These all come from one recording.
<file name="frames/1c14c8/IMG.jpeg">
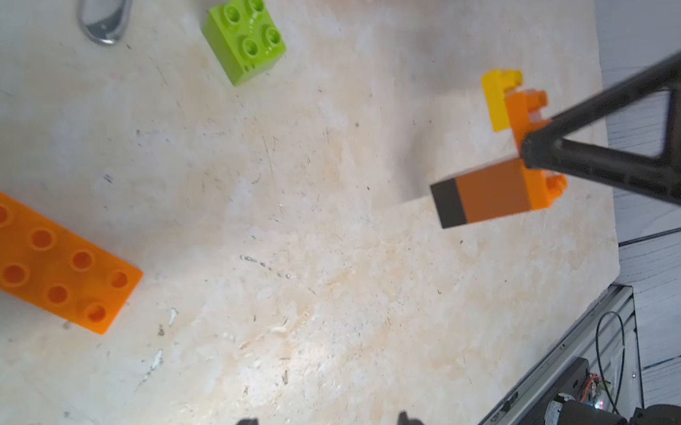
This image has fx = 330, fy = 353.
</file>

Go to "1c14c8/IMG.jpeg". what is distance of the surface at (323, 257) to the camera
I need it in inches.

8.7

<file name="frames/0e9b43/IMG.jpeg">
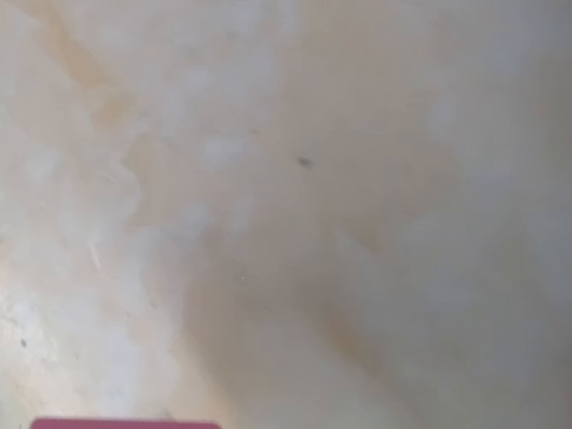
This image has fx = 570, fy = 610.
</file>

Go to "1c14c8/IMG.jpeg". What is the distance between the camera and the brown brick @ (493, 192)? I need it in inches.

8.1

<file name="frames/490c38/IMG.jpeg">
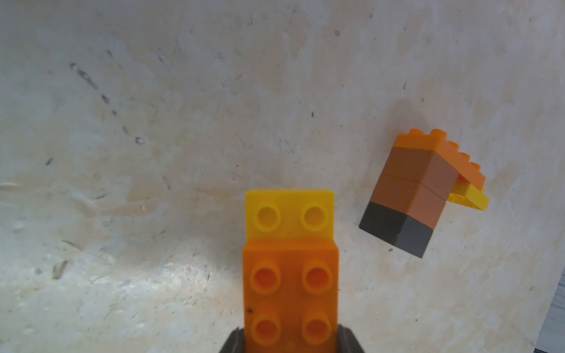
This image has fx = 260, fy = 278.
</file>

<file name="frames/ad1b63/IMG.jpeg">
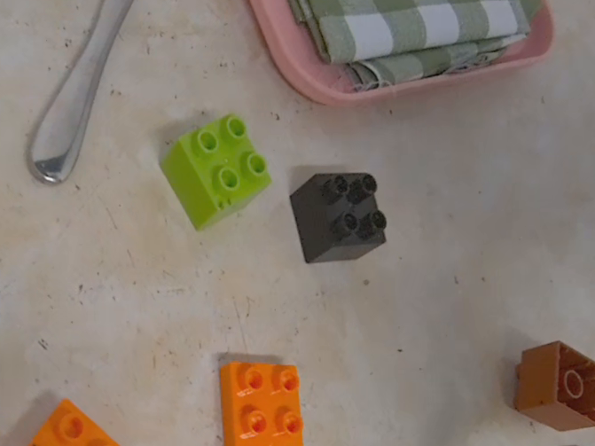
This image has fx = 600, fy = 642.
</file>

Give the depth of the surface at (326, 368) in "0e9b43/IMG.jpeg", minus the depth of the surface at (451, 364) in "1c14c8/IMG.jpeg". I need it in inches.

-5.7

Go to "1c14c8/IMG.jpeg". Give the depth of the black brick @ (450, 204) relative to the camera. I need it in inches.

9.0

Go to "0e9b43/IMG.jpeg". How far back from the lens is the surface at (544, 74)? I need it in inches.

5.8

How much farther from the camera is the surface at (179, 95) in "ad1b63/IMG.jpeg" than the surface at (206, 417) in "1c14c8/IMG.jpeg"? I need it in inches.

4.1

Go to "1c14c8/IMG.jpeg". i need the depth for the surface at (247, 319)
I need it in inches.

7.4

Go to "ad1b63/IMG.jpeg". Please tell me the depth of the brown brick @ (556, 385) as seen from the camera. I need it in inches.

12.3

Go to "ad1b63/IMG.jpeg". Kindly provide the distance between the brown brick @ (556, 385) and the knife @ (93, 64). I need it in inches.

9.8

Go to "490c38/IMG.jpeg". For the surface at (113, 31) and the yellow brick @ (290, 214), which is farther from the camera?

surface at (113, 31)

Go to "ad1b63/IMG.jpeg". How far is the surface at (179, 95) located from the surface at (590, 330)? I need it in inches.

10.4

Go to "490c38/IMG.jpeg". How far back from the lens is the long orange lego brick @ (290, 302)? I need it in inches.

3.0

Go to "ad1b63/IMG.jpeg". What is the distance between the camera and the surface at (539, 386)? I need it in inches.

12.6

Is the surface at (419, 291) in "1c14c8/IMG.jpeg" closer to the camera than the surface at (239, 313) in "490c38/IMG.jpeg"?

No

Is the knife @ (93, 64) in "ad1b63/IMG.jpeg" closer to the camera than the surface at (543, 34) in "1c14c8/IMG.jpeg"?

Yes

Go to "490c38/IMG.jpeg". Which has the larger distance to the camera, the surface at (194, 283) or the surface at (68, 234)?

surface at (194, 283)

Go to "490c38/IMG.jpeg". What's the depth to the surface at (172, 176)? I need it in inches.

4.9

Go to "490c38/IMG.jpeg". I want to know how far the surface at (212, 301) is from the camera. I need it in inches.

5.6

